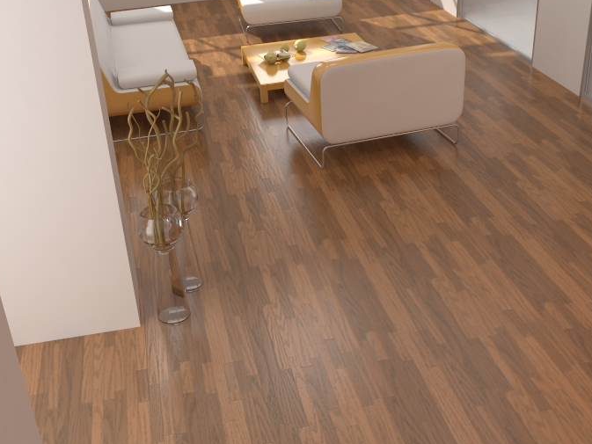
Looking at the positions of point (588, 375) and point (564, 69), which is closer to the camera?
point (588, 375)

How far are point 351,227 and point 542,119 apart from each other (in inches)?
74.5

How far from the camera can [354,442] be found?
2814mm

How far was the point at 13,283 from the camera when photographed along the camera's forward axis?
323cm

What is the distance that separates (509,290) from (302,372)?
42.4 inches

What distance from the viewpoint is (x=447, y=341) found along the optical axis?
3.29 metres

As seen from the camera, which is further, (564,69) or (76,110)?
(564,69)

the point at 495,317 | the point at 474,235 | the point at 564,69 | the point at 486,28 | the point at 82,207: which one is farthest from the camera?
the point at 486,28

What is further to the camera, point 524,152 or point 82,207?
point 524,152

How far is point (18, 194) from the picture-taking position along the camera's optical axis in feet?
10.0

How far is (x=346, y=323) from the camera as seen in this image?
3426 millimetres

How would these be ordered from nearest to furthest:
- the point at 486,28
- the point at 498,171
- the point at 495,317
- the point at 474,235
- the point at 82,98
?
1. the point at 82,98
2. the point at 495,317
3. the point at 474,235
4. the point at 498,171
5. the point at 486,28

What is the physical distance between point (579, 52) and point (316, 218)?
2.52 meters

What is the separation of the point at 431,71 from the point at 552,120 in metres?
1.11

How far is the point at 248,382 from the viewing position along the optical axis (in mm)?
3118

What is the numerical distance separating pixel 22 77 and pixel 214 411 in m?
1.45

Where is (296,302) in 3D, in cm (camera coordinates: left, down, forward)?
(0, 37, 357)

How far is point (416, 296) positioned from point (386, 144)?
1689 millimetres

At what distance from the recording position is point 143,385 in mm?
3125

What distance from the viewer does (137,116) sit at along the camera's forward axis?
5708 mm

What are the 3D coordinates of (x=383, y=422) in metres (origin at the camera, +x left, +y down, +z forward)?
(-0.32, 0.74, 2.90)

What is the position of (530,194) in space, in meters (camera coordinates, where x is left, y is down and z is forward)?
(-1.29, -0.15, 4.36)

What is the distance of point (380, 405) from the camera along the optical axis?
2.97 meters
